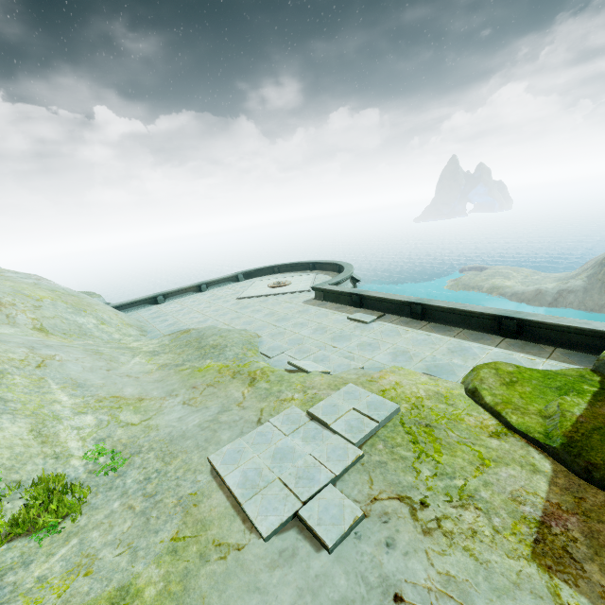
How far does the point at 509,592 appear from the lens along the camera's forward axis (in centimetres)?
381

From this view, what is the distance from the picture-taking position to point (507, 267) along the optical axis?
2114 inches

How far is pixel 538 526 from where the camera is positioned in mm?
4480

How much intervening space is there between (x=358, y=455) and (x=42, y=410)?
803cm

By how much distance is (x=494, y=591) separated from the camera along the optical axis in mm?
3844

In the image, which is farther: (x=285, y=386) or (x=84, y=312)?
(x=84, y=312)

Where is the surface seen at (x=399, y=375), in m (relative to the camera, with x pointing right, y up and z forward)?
(2.85, -2.16, 8.91)

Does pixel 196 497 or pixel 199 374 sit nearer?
pixel 196 497

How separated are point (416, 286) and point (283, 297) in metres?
41.4

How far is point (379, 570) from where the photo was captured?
4.26 meters

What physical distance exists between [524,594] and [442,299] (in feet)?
166

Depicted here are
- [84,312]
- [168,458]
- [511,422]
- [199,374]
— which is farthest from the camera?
[84,312]

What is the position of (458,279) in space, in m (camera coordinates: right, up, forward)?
(27.30, 4.04, 52.78)

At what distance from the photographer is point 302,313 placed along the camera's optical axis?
17.3 metres

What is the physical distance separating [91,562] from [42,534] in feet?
4.54

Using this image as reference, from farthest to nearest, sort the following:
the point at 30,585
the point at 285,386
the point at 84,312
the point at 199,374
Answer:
the point at 84,312 → the point at 199,374 → the point at 285,386 → the point at 30,585

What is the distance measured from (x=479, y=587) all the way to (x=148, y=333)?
59.5 ft

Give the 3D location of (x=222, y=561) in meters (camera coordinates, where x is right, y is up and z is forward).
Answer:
(-1.23, -3.99, 4.66)

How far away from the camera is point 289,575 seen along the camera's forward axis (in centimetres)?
437

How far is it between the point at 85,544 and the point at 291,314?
13.2 m

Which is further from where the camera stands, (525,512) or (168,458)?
(168,458)

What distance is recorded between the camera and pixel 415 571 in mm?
4180

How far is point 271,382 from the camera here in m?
9.52
